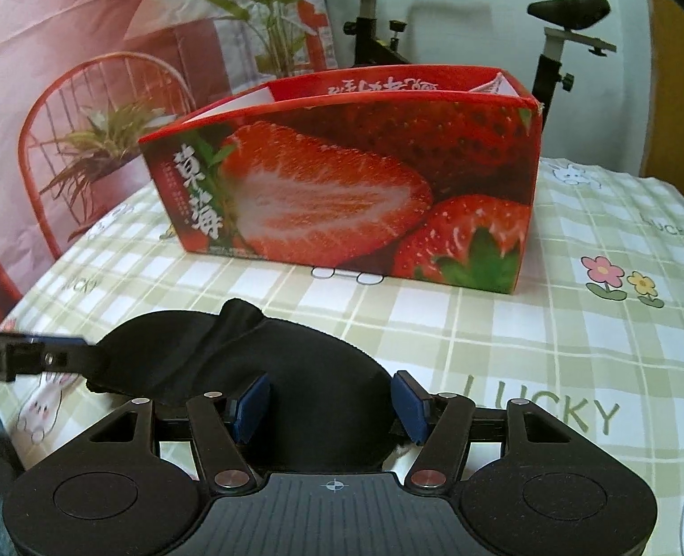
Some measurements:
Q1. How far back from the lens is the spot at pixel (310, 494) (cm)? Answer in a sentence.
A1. The spot at pixel (310, 494) sits 5.1 cm from the camera.

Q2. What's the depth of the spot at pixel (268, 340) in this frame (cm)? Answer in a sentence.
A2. In this image, the depth of the spot at pixel (268, 340) is roughly 16.5 cm.

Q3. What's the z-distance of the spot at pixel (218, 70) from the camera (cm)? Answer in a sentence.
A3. Looking through the camera, the spot at pixel (218, 70) is about 64.4 cm away.

